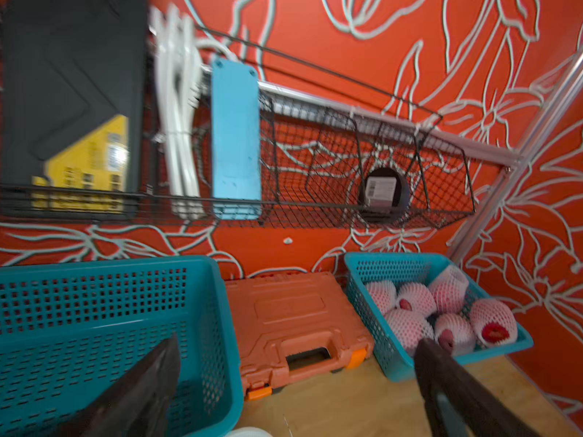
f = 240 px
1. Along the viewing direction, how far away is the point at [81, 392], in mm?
about 341mm
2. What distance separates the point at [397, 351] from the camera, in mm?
about 401mm
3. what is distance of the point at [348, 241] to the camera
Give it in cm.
about 58.1cm
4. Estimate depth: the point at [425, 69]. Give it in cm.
about 40.5cm
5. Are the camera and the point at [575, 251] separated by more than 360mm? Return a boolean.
true
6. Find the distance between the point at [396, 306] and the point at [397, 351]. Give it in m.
about 0.170m
